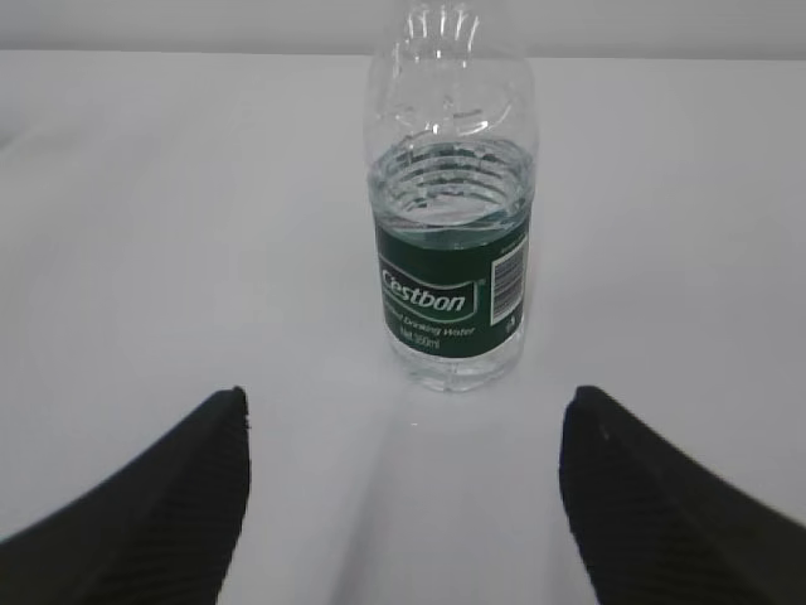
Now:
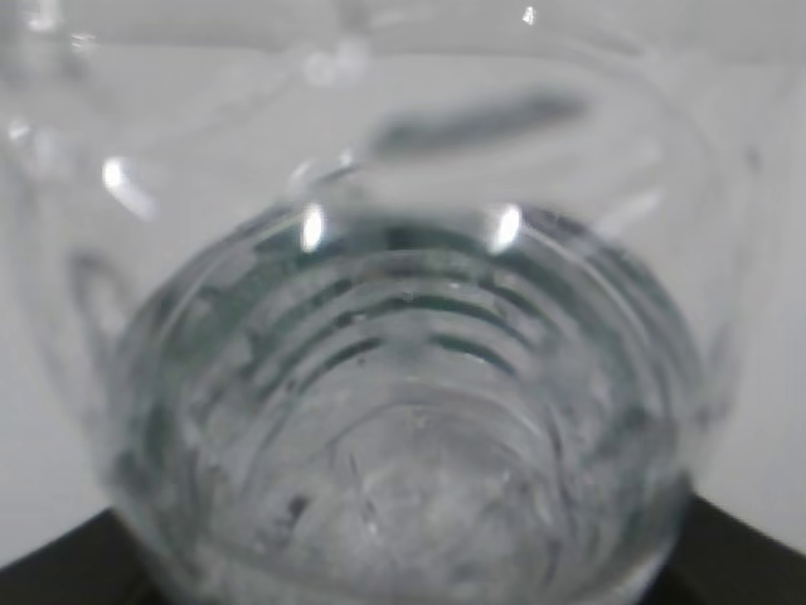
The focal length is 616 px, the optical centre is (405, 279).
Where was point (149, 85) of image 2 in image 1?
[237, 82]
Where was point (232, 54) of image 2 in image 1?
[292, 58]
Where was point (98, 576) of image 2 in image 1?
on the gripper
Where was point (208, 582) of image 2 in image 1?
on the gripper
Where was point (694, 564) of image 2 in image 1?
on the gripper
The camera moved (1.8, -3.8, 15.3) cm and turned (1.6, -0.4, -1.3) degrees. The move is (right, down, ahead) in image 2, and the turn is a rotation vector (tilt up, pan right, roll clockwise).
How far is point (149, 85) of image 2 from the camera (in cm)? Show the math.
Same point in image 1: (237, 82)
Lens distortion: small
Without the rotation = (237, 82) rotated by (-1.6, 0.4, 1.3) degrees = (247, 97)
Shift in x = 247 - 149 = 98 px
Pixels from centre = 247 - 405 = -158 px
Depth = (focal length · move right - pixels from centre · move ahead) / shift = (616 · 1.8 - (-158) · 15.3) / 98 = (1108.8 - (-2417.4)) / 98 = 3526.2 / 98 = 36.0 cm
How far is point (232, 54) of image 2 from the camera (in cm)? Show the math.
Same point in image 1: (292, 58)
Lens distortion: small
Without the rotation = (292, 58) rotated by (-1.6, 0.4, 1.3) degrees = (302, 75)
Shift in x = 302 - 232 = 70 px
Pixels from centre = 302 - 405 = -103 px
Depth = (focal length · move right - pixels from centre · move ahead) / shift = (616 · 1.8 - (-103) · 15.3) / 70 = (1108.8 - (-1575.9)) / 70 = 2684.7 / 70 = 38.4 cm
